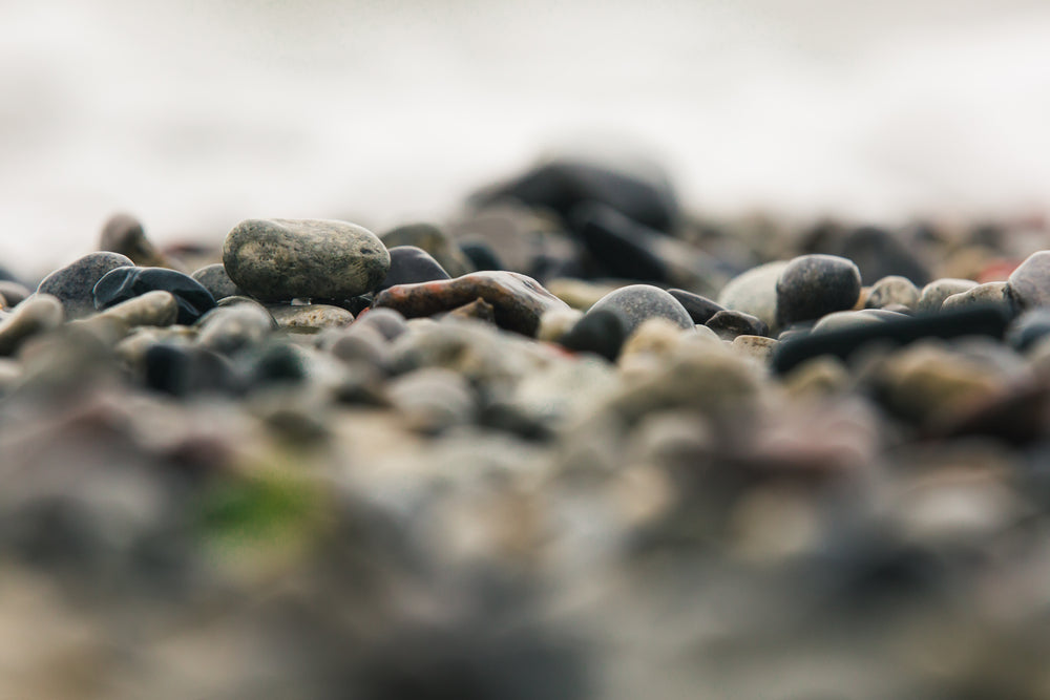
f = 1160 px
<question>What's the overall length of the small round stone at pixel 305,258?
[A] 9.5 cm
[B] 5.0 cm
[C] 34.7 cm
[D] 18.2 cm</question>
<answer>B</answer>
<question>Work out how long the flat elongated stone at pixel 469,288 is.
[A] 5.4 cm
[B] 2.8 cm</question>
<answer>A</answer>
<question>How far does the dark black pebble at pixel 150,282 extend at its longest?
[A] 2.1 cm
[B] 3.3 cm</question>
<answer>B</answer>
